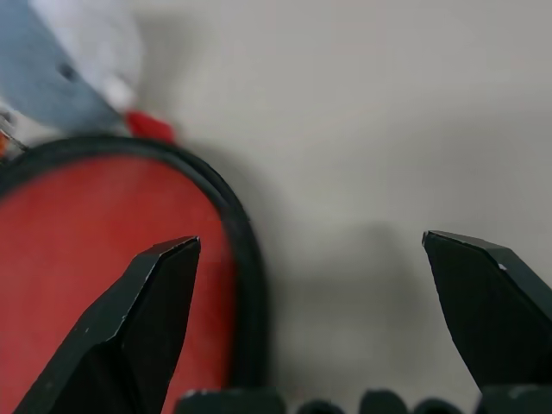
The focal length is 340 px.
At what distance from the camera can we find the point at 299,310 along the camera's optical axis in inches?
5.06

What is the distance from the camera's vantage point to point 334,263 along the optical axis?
13.2cm

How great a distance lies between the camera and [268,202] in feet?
0.50

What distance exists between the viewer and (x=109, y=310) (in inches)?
2.49

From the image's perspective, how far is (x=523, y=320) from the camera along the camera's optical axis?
6.4 centimetres

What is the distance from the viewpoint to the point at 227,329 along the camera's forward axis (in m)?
0.12

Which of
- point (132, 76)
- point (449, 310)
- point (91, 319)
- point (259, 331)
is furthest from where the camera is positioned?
point (132, 76)

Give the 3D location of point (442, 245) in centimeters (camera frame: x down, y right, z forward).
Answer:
(1.1, 4.8, 9.4)

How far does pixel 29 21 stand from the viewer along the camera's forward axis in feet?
0.46

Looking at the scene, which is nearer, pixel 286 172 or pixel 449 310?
pixel 449 310

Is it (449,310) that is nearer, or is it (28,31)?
(449,310)

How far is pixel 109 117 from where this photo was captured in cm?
17.3

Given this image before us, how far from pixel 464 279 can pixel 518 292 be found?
0.02 meters

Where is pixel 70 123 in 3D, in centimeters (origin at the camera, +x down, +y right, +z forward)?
(-4.2, -10.1, 17.0)

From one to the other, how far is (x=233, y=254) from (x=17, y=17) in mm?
132

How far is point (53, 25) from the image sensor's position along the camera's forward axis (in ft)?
0.46

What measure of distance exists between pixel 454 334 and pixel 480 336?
1.1 cm

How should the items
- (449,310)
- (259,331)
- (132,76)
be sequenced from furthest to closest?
(132,76), (259,331), (449,310)

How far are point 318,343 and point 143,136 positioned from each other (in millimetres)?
119

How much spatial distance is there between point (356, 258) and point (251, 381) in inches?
2.31

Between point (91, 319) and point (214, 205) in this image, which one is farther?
point (214, 205)

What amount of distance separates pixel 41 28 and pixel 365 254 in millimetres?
162

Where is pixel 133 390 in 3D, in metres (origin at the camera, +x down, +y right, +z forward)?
(0.034, -0.026, 0.063)
